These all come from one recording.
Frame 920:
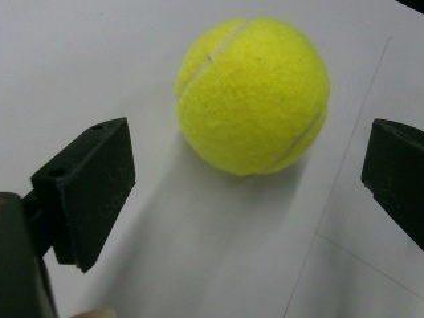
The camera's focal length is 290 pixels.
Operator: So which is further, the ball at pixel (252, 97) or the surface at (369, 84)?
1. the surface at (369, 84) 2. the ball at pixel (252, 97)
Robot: 1
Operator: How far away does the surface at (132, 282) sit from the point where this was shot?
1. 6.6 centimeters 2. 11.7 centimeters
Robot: 2
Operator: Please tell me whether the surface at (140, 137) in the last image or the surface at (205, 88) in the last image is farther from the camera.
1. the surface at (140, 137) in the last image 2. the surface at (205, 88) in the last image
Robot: 1
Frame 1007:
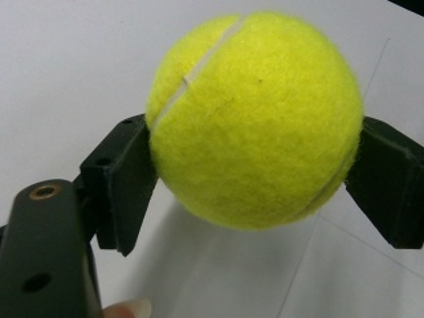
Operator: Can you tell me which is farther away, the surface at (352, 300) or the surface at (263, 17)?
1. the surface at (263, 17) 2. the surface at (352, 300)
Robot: 2
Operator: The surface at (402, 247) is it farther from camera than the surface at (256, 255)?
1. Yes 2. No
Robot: 2
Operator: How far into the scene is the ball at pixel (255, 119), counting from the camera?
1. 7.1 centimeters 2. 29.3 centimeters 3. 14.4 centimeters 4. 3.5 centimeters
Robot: 1
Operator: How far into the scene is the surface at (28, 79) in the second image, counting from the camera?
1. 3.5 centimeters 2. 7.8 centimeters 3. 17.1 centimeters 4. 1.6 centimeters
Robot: 3
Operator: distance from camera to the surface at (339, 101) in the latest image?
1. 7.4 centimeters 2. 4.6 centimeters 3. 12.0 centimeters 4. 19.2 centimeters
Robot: 1
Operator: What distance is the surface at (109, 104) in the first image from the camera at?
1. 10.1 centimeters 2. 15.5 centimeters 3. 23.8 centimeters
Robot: 2
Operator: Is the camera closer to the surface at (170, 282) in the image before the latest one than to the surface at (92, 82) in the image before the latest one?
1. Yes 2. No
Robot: 1
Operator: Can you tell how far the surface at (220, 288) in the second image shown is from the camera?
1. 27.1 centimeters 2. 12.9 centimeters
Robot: 2
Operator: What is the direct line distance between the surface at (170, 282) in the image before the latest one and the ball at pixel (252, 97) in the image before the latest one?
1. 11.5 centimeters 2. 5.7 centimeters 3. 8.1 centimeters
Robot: 3
